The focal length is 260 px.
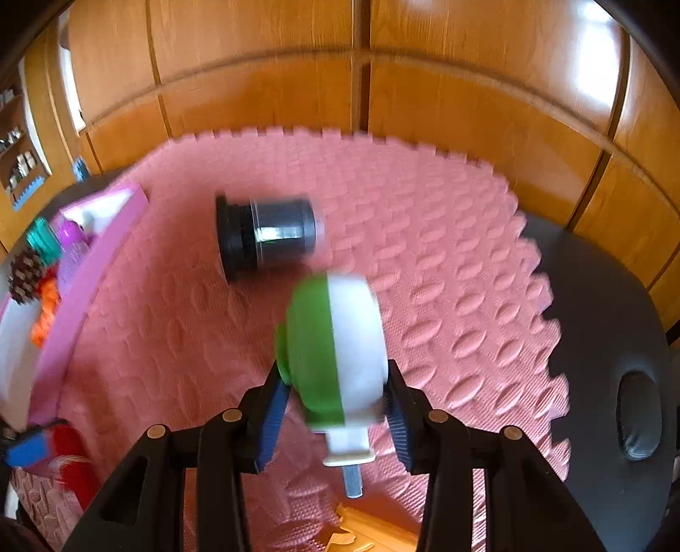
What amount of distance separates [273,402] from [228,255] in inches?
3.30

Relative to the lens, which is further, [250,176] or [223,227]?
[250,176]

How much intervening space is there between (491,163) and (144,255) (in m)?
0.436

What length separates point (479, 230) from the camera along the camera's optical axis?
20.4cm

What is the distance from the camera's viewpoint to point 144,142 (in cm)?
38.9

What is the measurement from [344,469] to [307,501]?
0.097 ft

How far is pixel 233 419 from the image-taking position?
0.071m

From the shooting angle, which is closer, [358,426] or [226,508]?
[226,508]

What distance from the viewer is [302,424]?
117mm

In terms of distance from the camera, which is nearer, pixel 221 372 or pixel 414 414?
pixel 414 414

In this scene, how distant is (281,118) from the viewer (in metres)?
0.327

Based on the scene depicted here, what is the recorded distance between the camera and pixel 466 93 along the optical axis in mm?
227

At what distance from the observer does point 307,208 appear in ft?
0.489

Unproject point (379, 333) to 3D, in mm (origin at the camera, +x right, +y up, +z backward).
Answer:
(16, -13, -90)

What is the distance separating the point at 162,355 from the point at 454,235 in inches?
9.20

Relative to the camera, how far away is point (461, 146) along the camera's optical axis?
291mm

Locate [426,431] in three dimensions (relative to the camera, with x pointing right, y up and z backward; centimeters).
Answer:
(2.8, -4.1, -6.9)

